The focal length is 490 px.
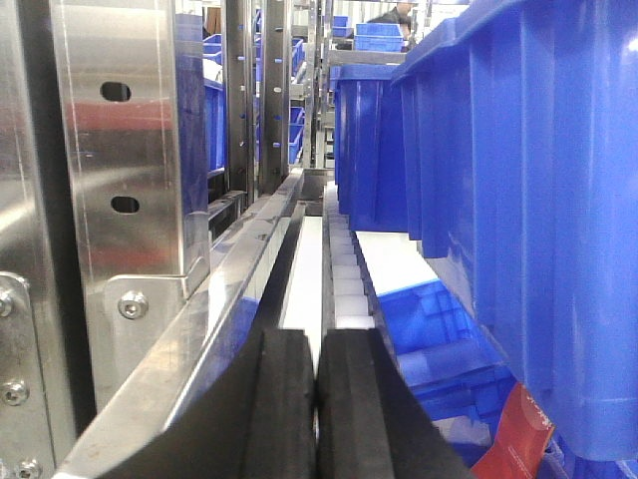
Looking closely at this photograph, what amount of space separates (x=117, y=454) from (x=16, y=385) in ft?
0.341

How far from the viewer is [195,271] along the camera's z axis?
0.257 m

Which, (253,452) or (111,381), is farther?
(111,381)

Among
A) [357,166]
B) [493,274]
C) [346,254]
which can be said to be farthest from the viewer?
[357,166]

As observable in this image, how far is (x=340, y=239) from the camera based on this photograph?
514 millimetres

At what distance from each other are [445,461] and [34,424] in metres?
0.264

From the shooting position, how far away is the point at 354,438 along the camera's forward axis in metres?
0.075

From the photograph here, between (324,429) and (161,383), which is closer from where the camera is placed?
(324,429)

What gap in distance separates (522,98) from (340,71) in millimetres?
276

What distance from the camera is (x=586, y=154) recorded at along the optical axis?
0.165 m

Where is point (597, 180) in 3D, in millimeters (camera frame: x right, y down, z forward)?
(95, -12, 164)

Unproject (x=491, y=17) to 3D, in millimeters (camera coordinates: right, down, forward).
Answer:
(75, -82, 203)

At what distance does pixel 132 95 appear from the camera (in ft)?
0.705

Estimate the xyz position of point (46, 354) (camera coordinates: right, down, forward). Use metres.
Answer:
(-0.129, 0.068, 0.248)

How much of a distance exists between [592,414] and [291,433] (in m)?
0.155

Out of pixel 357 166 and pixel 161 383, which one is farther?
pixel 357 166

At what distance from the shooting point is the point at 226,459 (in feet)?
0.227

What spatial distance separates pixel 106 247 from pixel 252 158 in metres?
0.670

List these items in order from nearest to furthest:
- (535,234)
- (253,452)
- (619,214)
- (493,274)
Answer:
(253,452), (619,214), (535,234), (493,274)

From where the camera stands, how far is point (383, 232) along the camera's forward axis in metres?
0.567

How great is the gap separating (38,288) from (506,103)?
231mm

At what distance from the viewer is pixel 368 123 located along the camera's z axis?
0.515 meters

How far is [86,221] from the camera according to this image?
0.228 metres
